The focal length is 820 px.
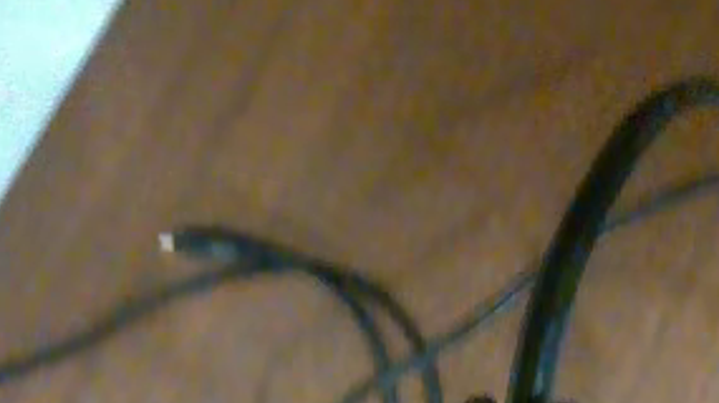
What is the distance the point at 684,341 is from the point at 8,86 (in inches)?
13.64

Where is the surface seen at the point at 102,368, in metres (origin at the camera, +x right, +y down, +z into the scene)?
(-0.117, 0.078, 0.425)

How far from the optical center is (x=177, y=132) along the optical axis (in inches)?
17.14

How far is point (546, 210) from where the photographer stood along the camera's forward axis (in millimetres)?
347

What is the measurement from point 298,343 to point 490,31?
0.167 metres

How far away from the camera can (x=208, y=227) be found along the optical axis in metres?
0.416

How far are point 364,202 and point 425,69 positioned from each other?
0.068m

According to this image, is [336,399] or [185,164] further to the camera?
[185,164]

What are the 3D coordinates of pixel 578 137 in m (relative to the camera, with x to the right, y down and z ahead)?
(0.096, -0.028, 0.347)

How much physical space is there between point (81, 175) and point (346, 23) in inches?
6.23

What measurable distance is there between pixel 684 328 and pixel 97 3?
34.1 centimetres

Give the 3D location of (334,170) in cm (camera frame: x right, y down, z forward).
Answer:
(-1.0, -1.5, 39.4)

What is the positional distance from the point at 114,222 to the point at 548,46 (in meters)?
0.232

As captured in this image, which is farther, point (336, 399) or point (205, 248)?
point (205, 248)

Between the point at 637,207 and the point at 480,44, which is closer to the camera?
the point at 637,207

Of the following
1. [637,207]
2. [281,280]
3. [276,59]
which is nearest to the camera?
[637,207]

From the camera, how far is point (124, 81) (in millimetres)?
456

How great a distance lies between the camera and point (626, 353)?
0.323 m

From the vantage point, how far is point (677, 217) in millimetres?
323

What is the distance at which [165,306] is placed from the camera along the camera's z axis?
417 mm

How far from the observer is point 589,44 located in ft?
1.161

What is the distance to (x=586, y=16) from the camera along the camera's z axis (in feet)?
1.170

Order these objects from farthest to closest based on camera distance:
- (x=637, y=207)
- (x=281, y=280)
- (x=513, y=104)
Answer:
(x=281, y=280)
(x=513, y=104)
(x=637, y=207)
